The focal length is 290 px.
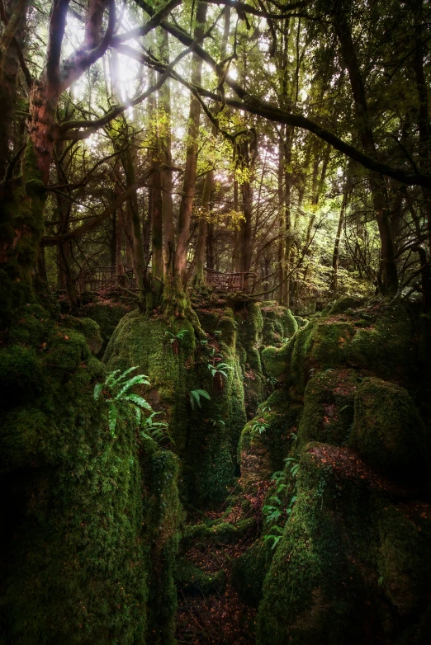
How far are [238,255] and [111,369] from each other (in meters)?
10.5

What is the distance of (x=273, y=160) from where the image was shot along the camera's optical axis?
14477 mm

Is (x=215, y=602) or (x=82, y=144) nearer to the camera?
(x=215, y=602)

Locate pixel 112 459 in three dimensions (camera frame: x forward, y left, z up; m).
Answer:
(2.70, 0.95, -1.27)

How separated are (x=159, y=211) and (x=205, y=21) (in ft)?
15.5

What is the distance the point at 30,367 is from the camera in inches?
92.3

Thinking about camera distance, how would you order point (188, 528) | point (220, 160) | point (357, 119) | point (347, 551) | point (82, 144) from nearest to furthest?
point (347, 551) < point (357, 119) < point (188, 528) < point (220, 160) < point (82, 144)

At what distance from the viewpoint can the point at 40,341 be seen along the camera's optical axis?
2.79m

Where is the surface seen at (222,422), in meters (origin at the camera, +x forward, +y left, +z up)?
(7.63, -0.18, -2.63)

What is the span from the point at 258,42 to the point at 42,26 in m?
7.37

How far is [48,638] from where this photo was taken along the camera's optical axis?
70.3 inches

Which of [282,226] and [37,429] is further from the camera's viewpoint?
[282,226]

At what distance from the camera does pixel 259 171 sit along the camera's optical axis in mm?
15164

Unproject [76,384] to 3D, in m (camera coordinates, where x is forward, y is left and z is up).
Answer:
(2.74, 1.31, -0.59)

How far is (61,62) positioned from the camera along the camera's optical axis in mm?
3723

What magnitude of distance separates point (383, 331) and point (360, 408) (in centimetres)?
217

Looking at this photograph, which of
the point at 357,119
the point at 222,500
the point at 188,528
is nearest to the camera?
the point at 357,119

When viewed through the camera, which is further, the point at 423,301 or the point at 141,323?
the point at 141,323

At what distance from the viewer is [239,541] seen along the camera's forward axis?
5.32 meters

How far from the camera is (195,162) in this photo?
892 cm

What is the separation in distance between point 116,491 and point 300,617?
2.44 m

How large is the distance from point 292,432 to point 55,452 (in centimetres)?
481

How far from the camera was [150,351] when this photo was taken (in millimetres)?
7152
